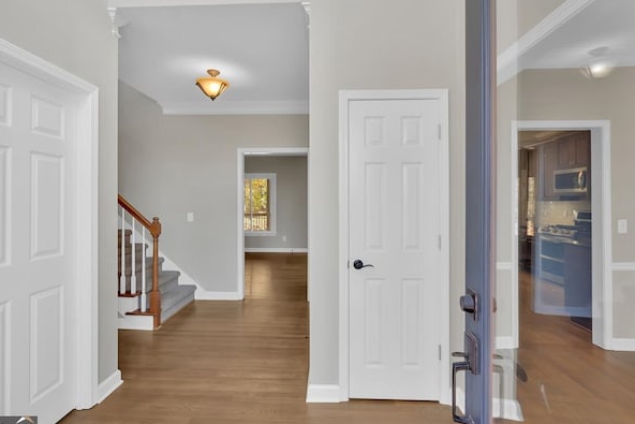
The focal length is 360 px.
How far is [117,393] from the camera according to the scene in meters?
2.61

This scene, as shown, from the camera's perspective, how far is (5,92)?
6.14ft

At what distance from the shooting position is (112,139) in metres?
2.66

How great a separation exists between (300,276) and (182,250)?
252 centimetres

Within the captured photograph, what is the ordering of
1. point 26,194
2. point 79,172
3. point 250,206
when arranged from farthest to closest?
point 250,206, point 79,172, point 26,194

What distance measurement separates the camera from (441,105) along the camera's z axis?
249 centimetres

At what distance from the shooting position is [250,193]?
10.4m

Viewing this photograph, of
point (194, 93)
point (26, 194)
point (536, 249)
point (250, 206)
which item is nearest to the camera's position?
point (536, 249)

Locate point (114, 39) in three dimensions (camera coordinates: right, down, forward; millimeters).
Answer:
(-1516, -1287, 2676)

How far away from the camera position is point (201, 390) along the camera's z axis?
267 centimetres

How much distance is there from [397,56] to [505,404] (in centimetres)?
230

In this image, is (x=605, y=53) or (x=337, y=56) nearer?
(x=605, y=53)

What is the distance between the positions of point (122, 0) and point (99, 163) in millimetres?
1211

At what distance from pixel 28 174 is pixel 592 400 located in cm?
255

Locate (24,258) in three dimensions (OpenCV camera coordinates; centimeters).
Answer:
(-163, 26, 199)

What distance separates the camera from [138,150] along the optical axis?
524 centimetres

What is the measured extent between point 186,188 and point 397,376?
393 cm

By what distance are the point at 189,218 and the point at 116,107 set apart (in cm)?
269

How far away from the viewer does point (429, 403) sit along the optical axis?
2520 mm

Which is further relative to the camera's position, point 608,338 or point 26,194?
point 26,194

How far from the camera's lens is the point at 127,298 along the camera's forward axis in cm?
406

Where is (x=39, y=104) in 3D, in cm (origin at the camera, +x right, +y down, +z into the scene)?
(-162, -63, 209)
